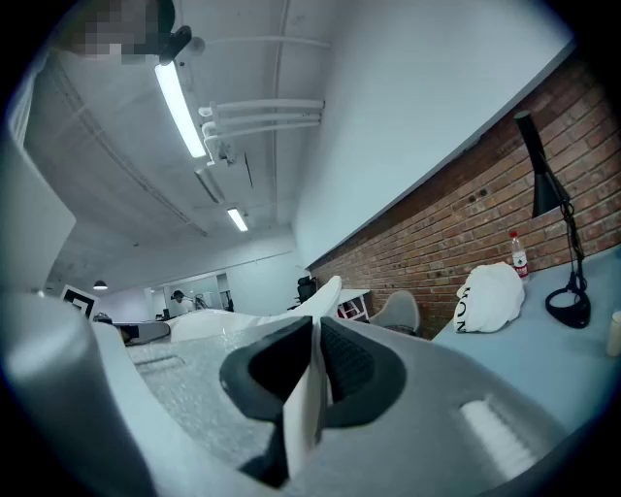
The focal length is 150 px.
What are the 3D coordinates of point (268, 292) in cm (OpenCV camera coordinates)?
(-143.6, 152.1, 443.9)

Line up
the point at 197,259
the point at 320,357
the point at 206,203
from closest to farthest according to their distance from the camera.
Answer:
1. the point at 320,357
2. the point at 206,203
3. the point at 197,259

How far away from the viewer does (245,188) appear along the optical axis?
2.29 metres

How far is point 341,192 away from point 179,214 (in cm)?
381.1

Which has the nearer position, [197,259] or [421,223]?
[421,223]

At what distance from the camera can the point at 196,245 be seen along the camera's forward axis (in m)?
4.19

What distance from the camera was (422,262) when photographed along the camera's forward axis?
93.3 centimetres

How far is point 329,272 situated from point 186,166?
129.38 inches

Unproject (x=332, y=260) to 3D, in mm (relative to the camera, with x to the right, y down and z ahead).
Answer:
(344, 283, 2629)

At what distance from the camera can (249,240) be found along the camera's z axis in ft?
15.41

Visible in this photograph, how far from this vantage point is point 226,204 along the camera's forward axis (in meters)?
2.96

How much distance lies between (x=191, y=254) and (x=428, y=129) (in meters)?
5.94

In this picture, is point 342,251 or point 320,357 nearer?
point 320,357

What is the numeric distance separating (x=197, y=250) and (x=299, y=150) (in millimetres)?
4478

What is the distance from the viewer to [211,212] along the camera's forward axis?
3378 millimetres

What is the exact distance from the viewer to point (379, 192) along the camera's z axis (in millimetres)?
1017

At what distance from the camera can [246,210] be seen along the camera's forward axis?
3548 millimetres
